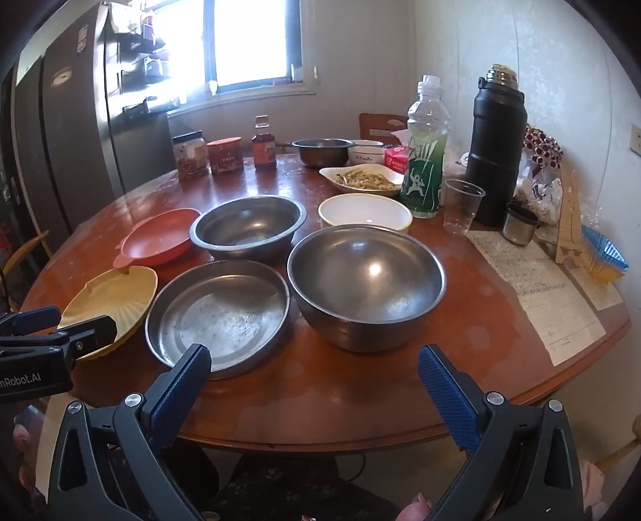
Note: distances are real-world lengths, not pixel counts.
spatial distance the spot at pixel (150, 279) to the spot at pixel (287, 246) - 16.6 centimeters
nearer to lens (the spot at pixel (377, 199) / the spot at pixel (343, 136)) - the spot at pixel (377, 199)
the spot at pixel (377, 199) / the spot at pixel (343, 136) distance - 124.8 centimeters
the spot at pixel (287, 246)/the spot at pixel (127, 215) closer to camera - the spot at pixel (287, 246)
depth excess of the spot at pixel (508, 209) over the spot at pixel (150, 279) - 6.3 centimeters
the spot at pixel (460, 303) depth from viewpoint - 22.3 centimeters
